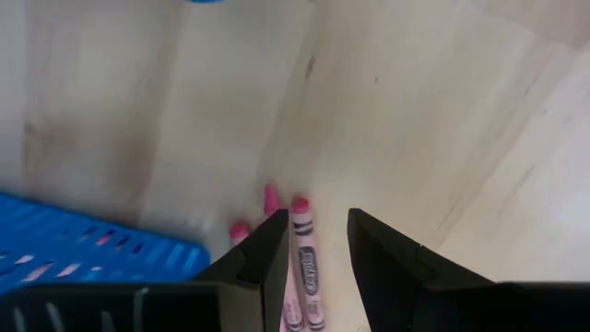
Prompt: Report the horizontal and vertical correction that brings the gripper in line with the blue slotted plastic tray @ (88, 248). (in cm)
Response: left 9.0 and down 1.4

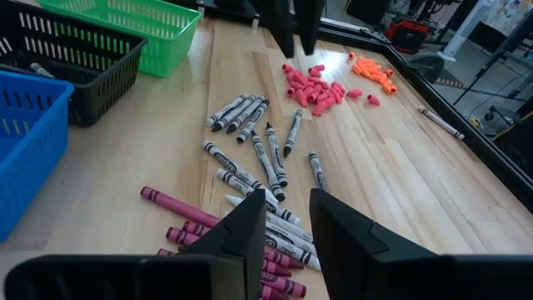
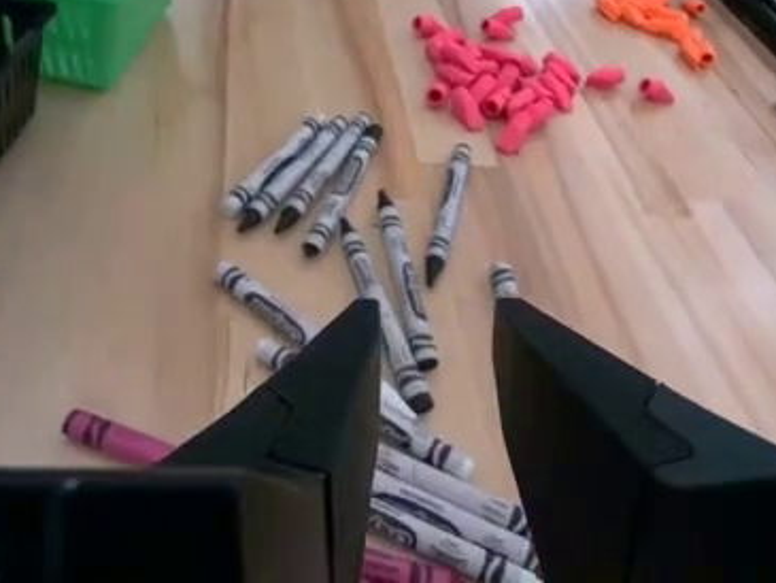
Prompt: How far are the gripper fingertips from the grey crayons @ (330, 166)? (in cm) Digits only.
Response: 20.6

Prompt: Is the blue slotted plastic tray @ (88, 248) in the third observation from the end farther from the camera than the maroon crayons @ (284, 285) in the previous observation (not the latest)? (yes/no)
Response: no

